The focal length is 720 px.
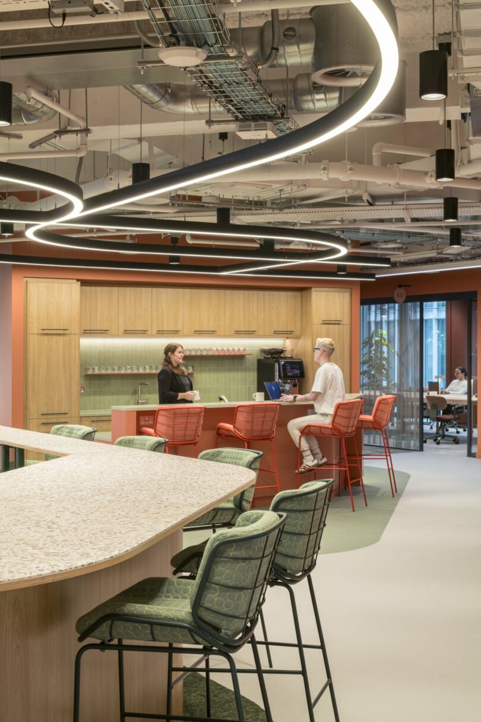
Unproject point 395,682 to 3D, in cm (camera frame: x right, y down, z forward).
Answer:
(82, 171, 382)

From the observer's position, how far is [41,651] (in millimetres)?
2514

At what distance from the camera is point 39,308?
10.0m

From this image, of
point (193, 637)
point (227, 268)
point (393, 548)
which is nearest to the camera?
point (193, 637)

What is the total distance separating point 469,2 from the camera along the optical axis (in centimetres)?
303

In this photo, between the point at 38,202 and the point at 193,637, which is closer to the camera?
the point at 193,637

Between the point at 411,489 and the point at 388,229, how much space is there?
3.37m

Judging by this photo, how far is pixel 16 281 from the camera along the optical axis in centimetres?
988

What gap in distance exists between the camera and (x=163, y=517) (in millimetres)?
2775

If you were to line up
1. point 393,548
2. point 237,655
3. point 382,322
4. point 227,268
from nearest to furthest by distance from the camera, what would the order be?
1. point 237,655
2. point 393,548
3. point 227,268
4. point 382,322

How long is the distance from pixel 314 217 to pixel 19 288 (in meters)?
4.39

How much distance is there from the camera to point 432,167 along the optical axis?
7.03 meters

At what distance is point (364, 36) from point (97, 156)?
497 centimetres

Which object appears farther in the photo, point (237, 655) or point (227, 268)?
point (227, 268)

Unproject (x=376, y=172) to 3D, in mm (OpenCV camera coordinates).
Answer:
(1112, -1545, 5883)

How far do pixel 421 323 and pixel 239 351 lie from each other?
12.4 feet

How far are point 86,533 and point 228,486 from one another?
1038mm

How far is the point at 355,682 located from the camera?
151 inches

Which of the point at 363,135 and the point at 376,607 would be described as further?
the point at 363,135

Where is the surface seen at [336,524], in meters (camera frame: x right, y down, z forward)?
(0.98, 1.67, 7.32)

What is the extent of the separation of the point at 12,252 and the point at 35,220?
539 centimetres

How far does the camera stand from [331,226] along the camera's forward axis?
899 centimetres

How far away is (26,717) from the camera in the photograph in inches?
95.2
